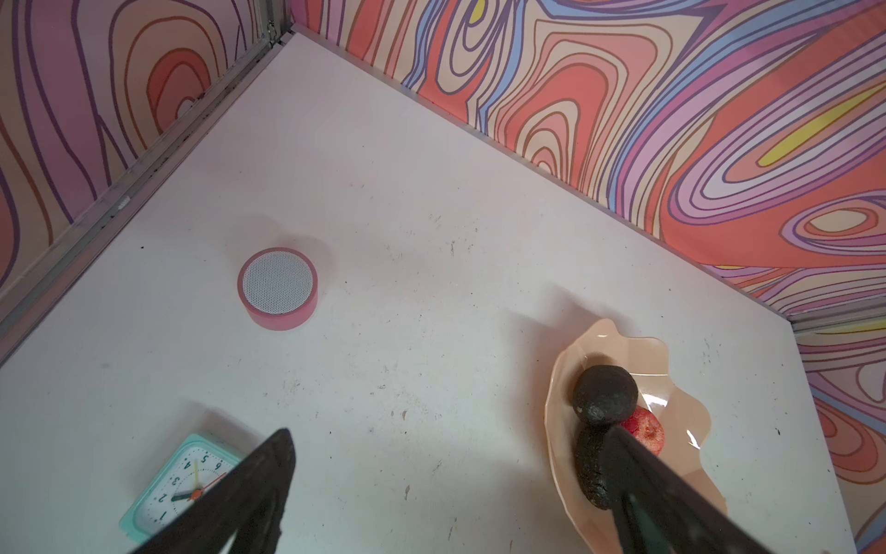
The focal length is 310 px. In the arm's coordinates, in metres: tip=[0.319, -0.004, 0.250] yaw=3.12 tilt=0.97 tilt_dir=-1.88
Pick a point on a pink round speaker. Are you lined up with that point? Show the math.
Pink round speaker: pixel (278, 287)
Spot straight below the gripper: (344, 440)
Gap right in the picture ~ -0.075 m
Gap up in the picture ~ 0.111 m
Picture right, in the arm's axes = (cos(yaw), sin(yaw)) = (cos(3.12), sin(3.12)) = (-1.000, 0.022)
Picture up, in the arm's axes = (-sin(yaw), cos(yaw)) = (-0.022, -1.000)
Move = gap right * picture right + gap up * picture up = -0.075 * (-1.000, 0.022) + 0.111 * (-0.022, -1.000) = (0.073, -0.113) m
New position = tip + move = (0.319, -0.004) + (0.073, -0.113) = (0.392, -0.117) m
Length of the move = sqrt(0.073**2 + (-0.113)**2) = 0.135 m
Lined up (within 0.02 m)? 0.135 >= 0.02, so no
